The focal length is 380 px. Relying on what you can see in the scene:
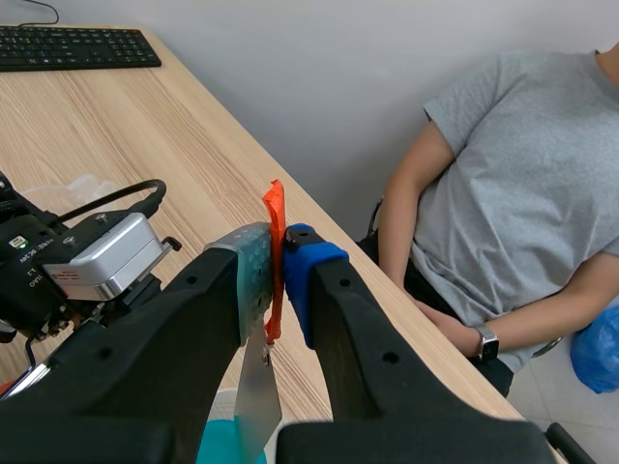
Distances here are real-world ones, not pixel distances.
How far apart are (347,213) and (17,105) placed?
0.830 metres

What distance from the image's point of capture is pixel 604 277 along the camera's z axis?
28.30 inches

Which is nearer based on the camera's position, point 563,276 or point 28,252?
point 28,252

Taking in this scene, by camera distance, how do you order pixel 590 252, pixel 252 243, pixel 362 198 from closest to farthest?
1. pixel 252 243
2. pixel 590 252
3. pixel 362 198

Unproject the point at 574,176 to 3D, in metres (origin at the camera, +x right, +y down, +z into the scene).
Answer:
(0.462, -0.096, 0.668)

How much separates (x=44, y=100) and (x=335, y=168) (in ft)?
2.207

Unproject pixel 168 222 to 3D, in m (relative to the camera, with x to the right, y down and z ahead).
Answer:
(-0.192, -0.010, 0.496)

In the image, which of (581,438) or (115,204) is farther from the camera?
(581,438)

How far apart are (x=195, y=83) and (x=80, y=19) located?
0.321 meters

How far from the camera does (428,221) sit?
2.592 feet

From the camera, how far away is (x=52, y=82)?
0.602 m

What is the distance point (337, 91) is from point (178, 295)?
886 mm

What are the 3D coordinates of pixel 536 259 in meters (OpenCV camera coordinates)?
(0.421, 0.056, 0.716)

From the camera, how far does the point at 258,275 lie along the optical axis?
11.4 cm

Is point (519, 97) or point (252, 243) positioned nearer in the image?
point (252, 243)

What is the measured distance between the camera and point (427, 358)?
48.2cm

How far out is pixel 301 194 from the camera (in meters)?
0.614

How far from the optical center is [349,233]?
122.8 cm

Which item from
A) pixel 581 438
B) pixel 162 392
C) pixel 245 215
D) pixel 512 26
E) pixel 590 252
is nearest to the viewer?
pixel 162 392

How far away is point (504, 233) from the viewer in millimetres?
702

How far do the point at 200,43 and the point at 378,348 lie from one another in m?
0.909

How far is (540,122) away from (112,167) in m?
0.724

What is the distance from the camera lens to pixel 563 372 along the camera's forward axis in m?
1.580
